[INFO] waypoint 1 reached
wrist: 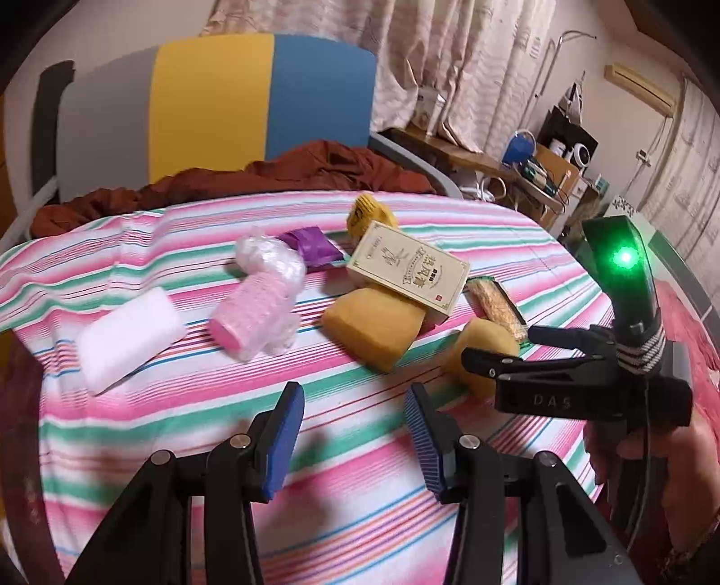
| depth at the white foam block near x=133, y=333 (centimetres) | 15.4 |
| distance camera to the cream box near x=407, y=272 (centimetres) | 22.0 |
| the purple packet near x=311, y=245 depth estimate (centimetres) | 25.4 |
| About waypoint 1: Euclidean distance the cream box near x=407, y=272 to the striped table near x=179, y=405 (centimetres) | 19.8 |
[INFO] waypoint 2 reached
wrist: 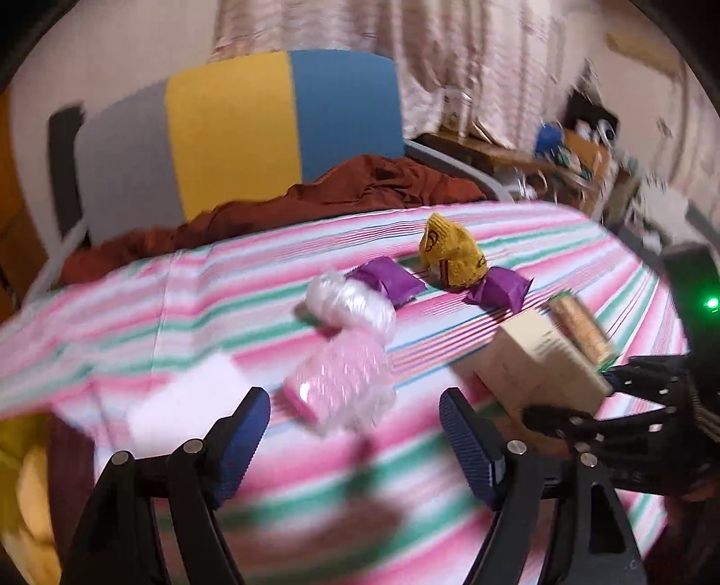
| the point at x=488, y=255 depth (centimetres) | 31.5 |
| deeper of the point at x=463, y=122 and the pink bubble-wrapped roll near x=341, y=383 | point at x=463, y=122 |
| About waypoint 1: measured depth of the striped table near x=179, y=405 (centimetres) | 15.1 |
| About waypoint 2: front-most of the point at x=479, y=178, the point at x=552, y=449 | point at x=552, y=449 |
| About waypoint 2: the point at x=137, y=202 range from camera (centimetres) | 58.5 |
